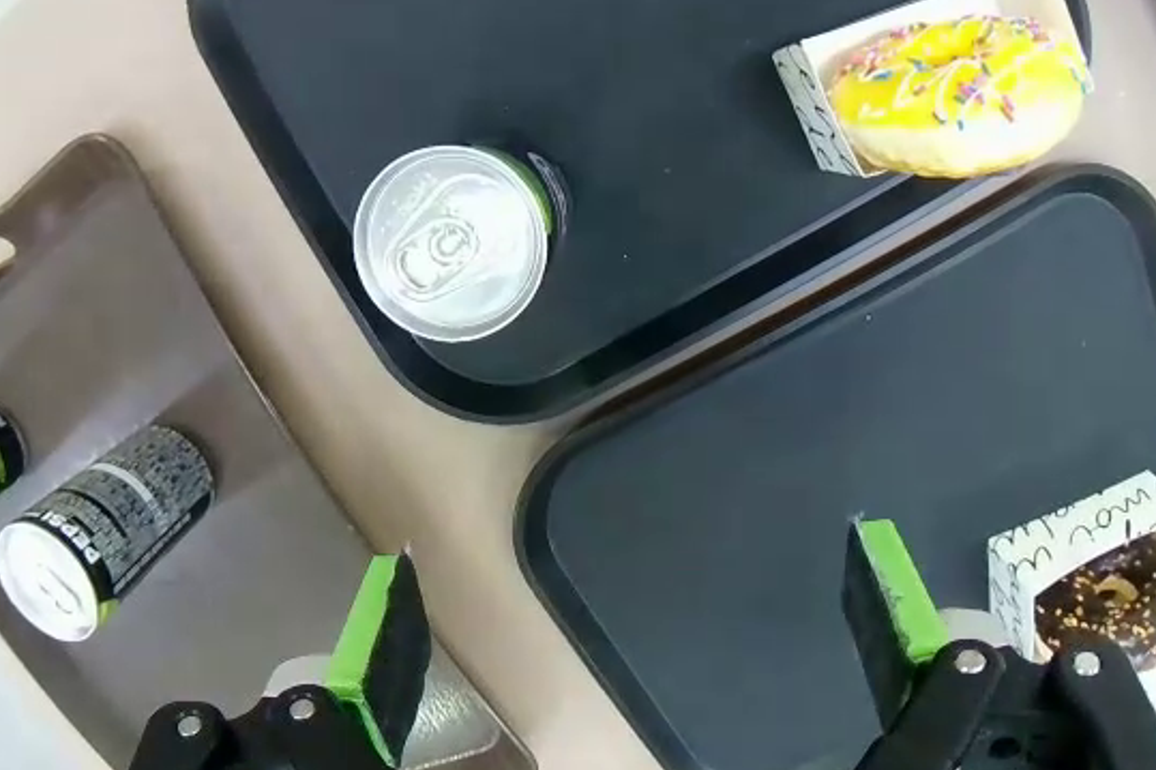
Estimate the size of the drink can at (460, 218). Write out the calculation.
True size ≈ 5.2 cm
Opposite edges: (446, 339), (469, 146)
Size in the image = √((469 − 446)² + (339 − 146)²) = 194 px
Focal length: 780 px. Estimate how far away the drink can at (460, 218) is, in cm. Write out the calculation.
Distance from the camera = focal length × true size / size in the image = 780 × 5.2 / 194 = 20.9 cm
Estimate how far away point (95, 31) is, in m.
0.301
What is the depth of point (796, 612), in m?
0.359
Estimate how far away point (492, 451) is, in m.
0.344
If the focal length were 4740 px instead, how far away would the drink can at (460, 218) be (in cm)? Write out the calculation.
Distance from the camera = focal length × true size / size in the image = 4740 × 5.2 / 194 = 127.1 cm
